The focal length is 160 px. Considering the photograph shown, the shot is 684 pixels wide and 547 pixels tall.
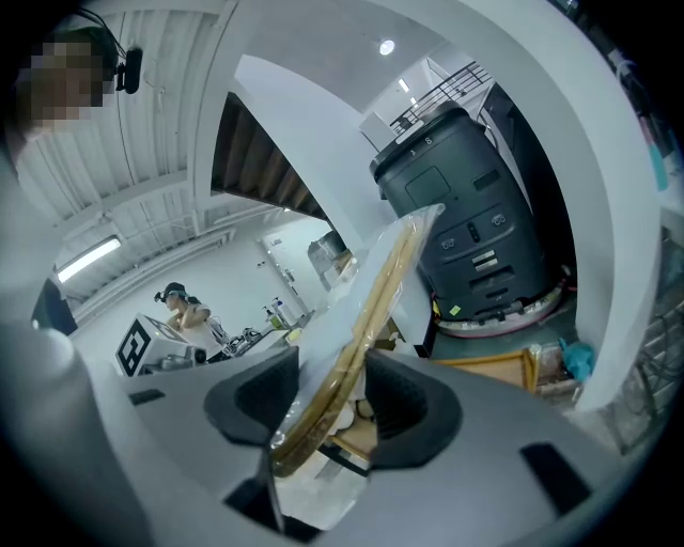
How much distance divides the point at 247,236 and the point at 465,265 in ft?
11.997

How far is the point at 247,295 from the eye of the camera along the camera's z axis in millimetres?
2823

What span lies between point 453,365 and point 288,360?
0.439 m

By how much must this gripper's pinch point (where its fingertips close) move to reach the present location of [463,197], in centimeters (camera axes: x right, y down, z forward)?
(50.4, -34.6, 38.8)

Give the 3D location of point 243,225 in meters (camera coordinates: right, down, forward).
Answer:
(-2.010, -1.028, 3.202)

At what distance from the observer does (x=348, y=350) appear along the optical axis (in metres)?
0.092

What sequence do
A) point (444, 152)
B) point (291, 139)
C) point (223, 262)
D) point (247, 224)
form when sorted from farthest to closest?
point (247, 224)
point (223, 262)
point (291, 139)
point (444, 152)

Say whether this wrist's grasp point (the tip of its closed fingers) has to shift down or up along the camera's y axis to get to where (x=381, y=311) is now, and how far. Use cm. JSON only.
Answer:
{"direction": "up", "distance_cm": 2.8}

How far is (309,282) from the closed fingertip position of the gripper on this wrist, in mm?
3588

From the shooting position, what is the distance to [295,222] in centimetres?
400.3

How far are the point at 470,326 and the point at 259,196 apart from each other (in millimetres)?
2729

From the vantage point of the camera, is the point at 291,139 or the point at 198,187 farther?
the point at 198,187

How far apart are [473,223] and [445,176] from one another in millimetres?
217

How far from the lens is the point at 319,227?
4.360 meters

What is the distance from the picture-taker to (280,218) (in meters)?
3.802

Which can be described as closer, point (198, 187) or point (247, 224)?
point (198, 187)

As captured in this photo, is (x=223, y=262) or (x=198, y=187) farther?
(x=223, y=262)

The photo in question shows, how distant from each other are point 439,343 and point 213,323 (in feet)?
5.697

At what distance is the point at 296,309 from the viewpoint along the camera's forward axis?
328.3cm

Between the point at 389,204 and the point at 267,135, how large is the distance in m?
1.561

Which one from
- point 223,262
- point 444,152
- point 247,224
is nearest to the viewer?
point 444,152

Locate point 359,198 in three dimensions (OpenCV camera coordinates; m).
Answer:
(0.139, -0.420, 0.856)

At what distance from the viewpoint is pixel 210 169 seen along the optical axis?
1345 mm

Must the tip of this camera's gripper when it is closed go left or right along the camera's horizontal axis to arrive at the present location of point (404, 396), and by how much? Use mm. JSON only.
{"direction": "right", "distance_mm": 38}

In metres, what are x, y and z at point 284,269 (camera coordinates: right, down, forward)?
(-1.089, -0.064, 3.432)

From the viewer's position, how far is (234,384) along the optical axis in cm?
4.8

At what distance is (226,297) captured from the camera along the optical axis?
258.9 cm
